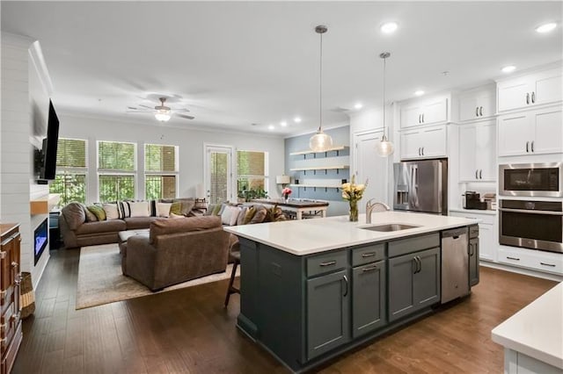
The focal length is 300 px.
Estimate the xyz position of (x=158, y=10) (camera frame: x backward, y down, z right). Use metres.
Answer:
(-2.67, -1.56, -1.09)

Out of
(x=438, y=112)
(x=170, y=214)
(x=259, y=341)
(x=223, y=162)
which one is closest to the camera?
(x=259, y=341)

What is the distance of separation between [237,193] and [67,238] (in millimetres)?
4417

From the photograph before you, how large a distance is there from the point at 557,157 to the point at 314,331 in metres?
4.00

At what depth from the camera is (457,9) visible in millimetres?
2637

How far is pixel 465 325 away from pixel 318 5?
3173 millimetres

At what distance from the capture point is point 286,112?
670cm

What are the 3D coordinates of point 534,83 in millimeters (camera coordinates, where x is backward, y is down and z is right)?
(-4047, -1391, 3404)

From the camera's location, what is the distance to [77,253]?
17.9 ft

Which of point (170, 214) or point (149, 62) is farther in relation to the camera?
point (170, 214)

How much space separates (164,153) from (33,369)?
20.8 ft

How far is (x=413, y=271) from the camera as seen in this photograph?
2.77 meters

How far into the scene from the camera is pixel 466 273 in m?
3.36

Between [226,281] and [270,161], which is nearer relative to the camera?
[226,281]

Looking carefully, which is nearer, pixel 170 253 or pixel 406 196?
pixel 170 253

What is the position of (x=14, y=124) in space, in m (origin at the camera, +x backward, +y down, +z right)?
(-3.27, -0.68, -2.90)

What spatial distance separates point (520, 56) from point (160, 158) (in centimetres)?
744

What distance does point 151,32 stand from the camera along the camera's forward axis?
304 cm

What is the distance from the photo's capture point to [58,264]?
4.73 metres

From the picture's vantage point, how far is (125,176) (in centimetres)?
740

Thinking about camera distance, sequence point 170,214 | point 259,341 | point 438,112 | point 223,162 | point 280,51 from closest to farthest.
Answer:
point 259,341 → point 280,51 → point 438,112 → point 170,214 → point 223,162

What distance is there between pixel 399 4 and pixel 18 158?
13.5 ft

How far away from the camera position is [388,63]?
152 inches
